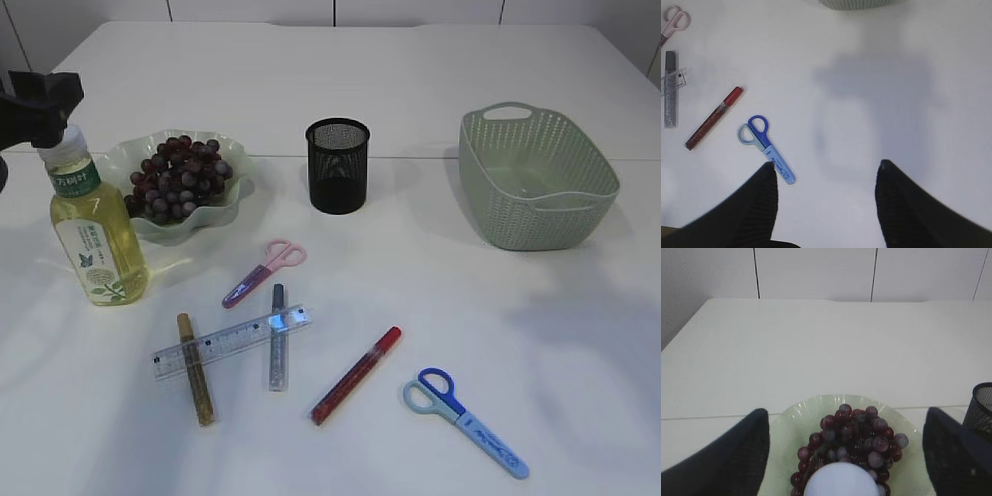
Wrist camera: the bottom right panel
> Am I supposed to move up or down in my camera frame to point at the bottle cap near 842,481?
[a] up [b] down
[b]
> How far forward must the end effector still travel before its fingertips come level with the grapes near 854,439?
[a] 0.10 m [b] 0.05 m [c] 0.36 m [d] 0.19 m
[d]
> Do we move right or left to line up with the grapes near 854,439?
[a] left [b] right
[b]
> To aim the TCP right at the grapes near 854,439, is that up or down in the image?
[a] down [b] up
[a]
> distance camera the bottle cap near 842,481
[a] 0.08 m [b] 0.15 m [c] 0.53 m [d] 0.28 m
[b]
